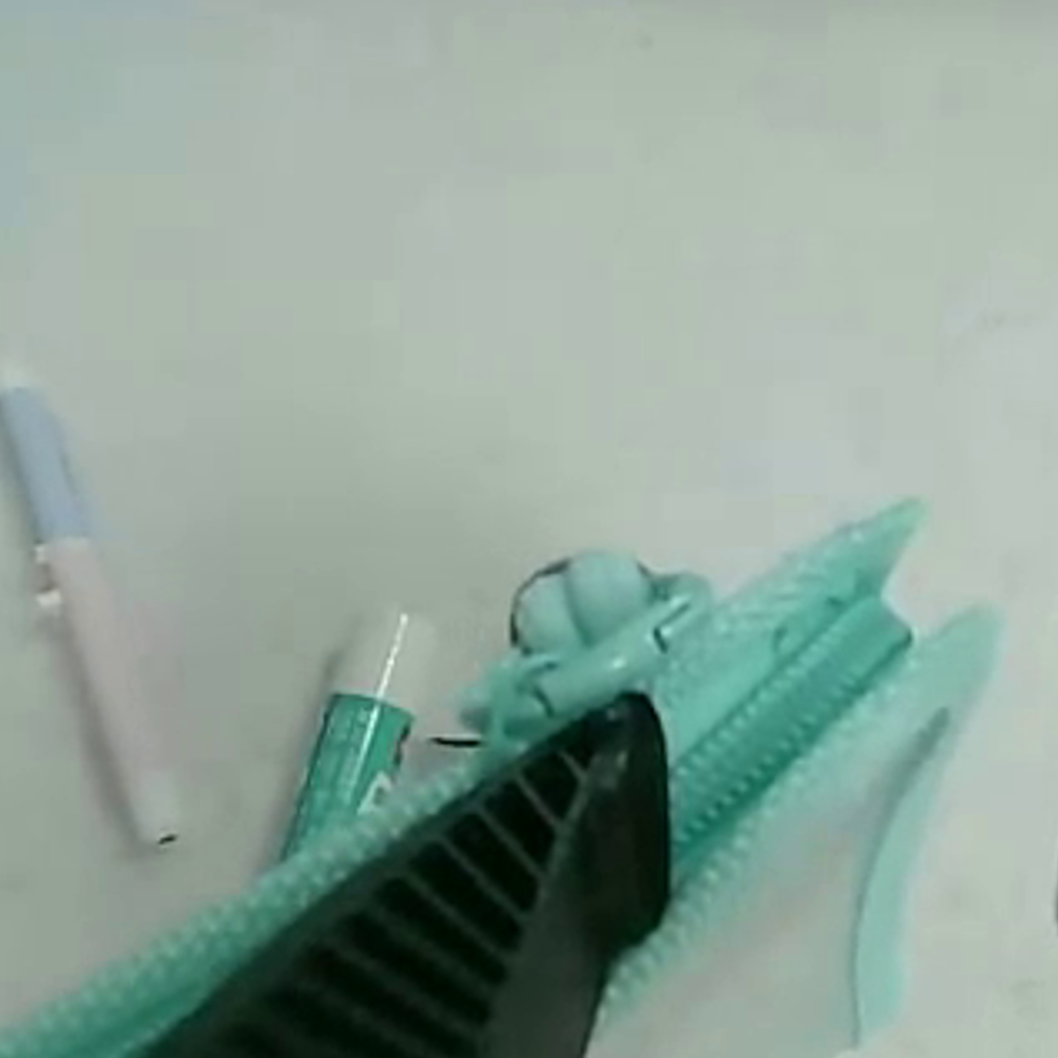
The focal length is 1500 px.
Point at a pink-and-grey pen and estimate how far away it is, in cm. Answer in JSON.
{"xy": [91, 595], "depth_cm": 29.7}
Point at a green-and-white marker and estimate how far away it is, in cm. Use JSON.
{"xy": [345, 769], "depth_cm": 27.7}
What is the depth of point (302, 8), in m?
0.32
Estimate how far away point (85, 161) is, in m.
0.32
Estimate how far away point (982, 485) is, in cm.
29.3
